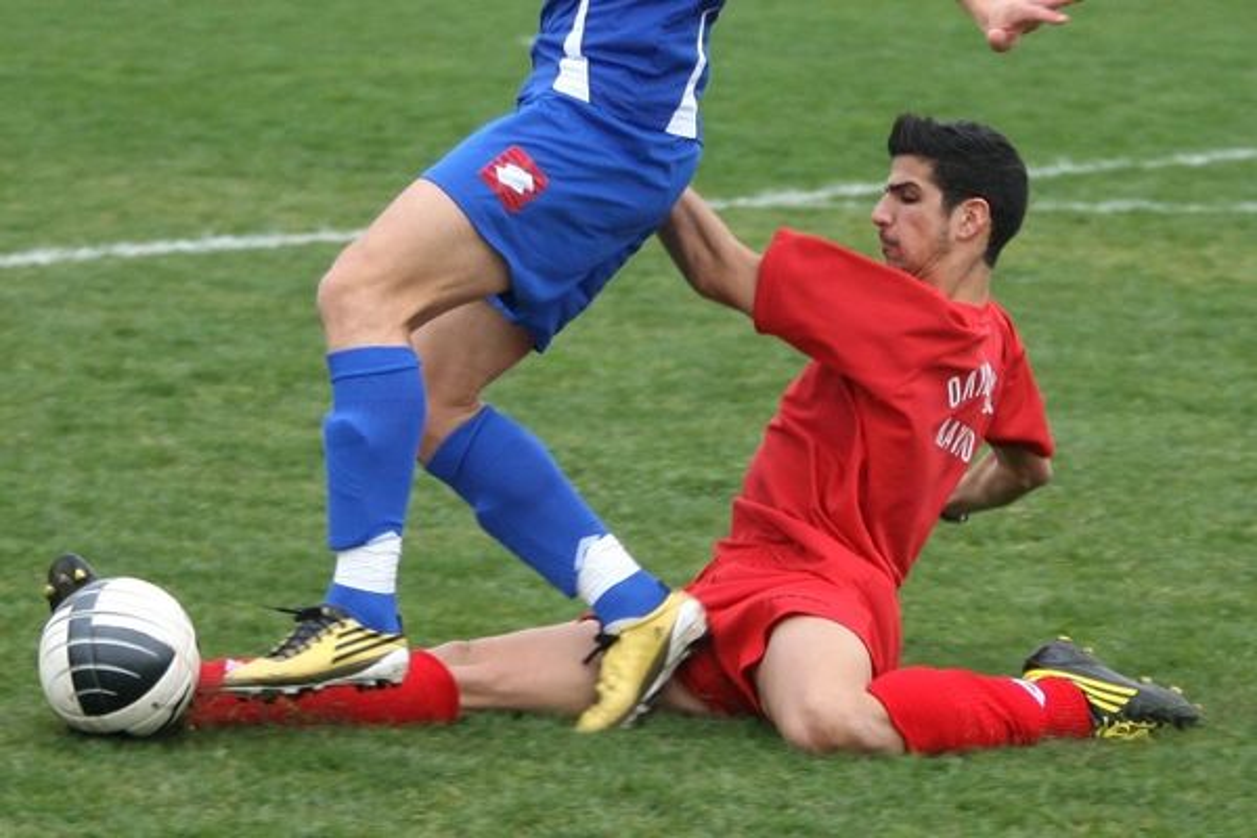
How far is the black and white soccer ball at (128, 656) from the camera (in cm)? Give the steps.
Endpoints: (36, 656), (199, 656)
Actual size ≈ 27.1 cm
Size in pixels = 199 − 36 = 163 px
Focal length ≈ 5480 px
Distance = focal length × actual size ÷ size in pixels = 5480 × 27.1 ÷ 163 = 911.1 cm
